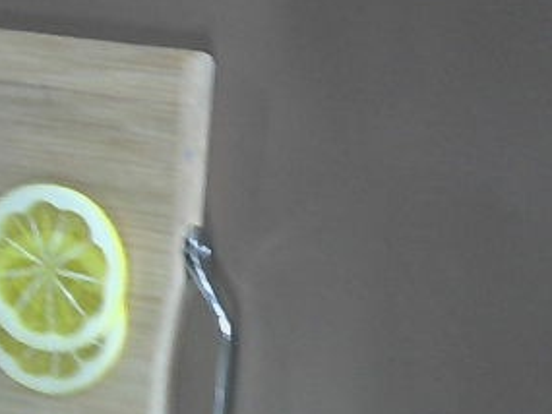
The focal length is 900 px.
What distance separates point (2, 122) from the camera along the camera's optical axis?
0.327 meters

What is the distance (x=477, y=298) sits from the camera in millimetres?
299

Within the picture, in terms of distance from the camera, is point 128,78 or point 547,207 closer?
point 547,207

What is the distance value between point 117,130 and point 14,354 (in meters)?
0.091

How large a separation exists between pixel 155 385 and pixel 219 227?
0.060m

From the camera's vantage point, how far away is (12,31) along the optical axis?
323 mm

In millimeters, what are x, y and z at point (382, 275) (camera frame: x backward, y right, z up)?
(-308, 37, -24)

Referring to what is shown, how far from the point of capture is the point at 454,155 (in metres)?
0.295

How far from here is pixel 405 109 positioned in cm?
29.8

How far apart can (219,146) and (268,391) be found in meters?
0.090

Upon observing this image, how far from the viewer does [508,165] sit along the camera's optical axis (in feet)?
0.952

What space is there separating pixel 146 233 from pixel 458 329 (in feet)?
0.367

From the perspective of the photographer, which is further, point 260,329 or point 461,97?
point 260,329

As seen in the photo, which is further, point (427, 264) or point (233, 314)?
point (233, 314)

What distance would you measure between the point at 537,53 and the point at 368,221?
0.079m

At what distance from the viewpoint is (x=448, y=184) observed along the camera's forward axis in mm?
297

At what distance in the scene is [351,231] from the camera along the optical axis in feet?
1.016

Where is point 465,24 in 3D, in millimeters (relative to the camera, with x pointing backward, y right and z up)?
(-288, 62, 60)

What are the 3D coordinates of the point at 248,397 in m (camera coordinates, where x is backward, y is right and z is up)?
(-0.329, -0.010, -0.069)

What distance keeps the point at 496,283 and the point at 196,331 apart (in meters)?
0.108

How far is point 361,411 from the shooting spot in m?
0.317
